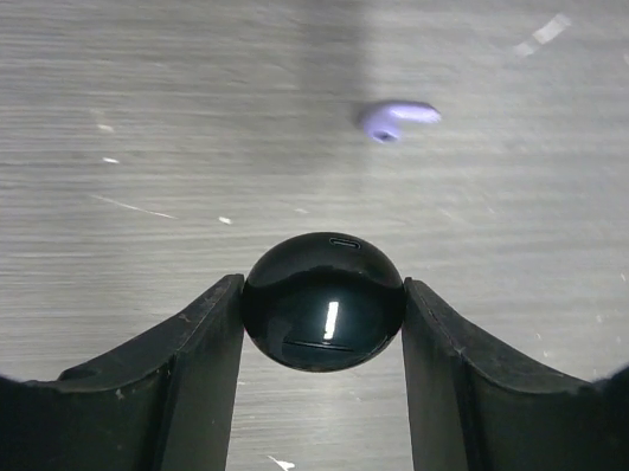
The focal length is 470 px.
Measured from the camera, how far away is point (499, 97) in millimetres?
200

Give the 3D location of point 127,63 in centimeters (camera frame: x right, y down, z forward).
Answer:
(-7.4, -6.8, 18.4)

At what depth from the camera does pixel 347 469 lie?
0.321 m

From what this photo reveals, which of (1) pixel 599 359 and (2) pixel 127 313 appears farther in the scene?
(1) pixel 599 359

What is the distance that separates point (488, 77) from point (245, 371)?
0.199 m

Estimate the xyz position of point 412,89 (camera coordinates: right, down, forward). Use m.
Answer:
(0.042, -0.062, 0.196)

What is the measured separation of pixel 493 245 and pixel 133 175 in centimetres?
17.8

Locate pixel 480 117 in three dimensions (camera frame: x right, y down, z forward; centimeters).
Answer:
(7.4, -5.2, 20.4)

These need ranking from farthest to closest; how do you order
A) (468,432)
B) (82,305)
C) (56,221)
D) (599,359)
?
(599,359), (82,305), (56,221), (468,432)

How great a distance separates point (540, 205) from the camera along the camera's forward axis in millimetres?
227

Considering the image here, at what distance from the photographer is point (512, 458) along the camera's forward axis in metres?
0.060

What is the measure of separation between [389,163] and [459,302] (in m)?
0.093

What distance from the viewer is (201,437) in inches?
3.88

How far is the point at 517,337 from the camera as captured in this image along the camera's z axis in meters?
0.270

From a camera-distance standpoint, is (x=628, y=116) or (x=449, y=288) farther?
(x=449, y=288)

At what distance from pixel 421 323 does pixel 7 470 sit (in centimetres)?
8.6

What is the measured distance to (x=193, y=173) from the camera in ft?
0.684

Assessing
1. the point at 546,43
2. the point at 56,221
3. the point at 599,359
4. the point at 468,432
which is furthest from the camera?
the point at 599,359

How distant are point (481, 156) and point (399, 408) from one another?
0.170 meters

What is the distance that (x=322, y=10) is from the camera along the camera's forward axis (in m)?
0.179

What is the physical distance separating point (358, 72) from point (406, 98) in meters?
0.024

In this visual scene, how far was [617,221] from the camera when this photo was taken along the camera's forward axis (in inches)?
9.26
